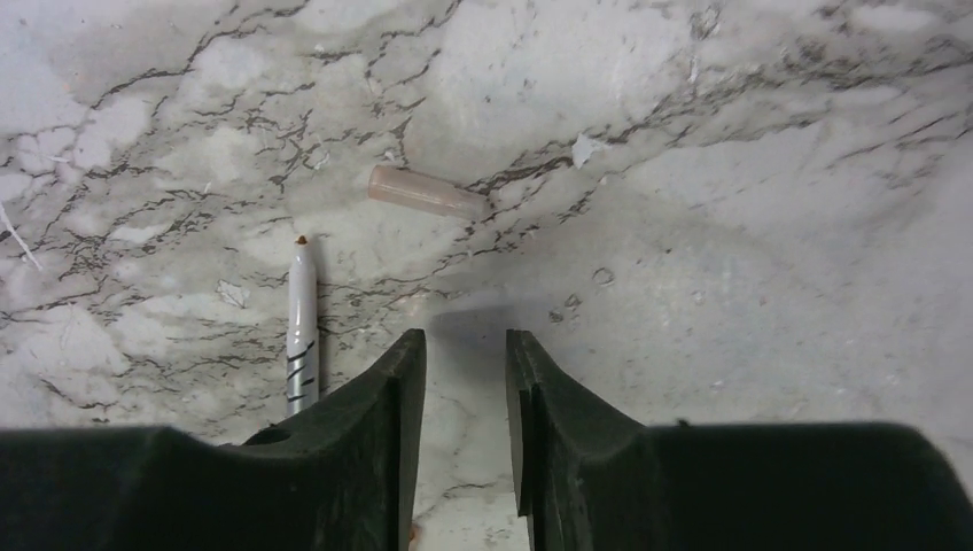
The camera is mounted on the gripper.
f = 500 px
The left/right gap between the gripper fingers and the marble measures 67 millimeters right.
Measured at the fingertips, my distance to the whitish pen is 54 millimeters.
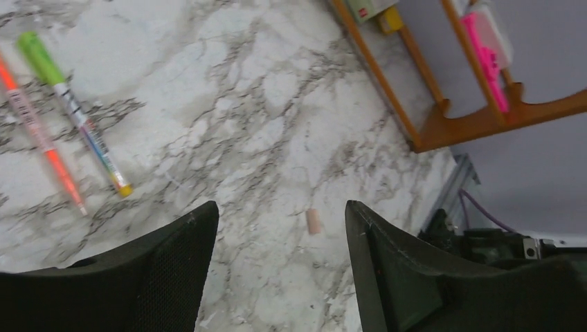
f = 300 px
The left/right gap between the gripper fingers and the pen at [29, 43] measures 192 millimeters left.
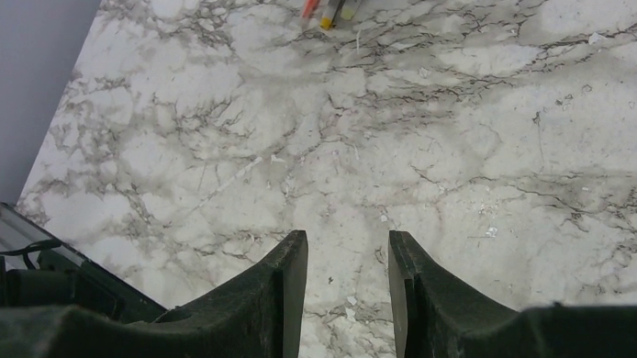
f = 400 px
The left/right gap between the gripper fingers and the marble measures 111 millimeters right.
